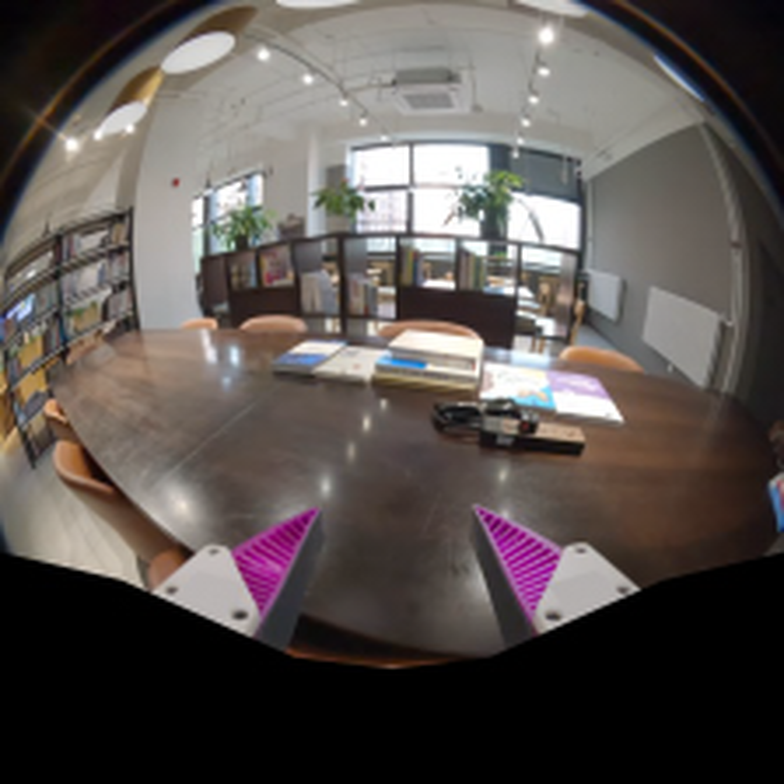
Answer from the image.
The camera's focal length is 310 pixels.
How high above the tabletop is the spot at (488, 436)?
about 1.5 centimetres

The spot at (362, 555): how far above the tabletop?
about 0.0 centimetres

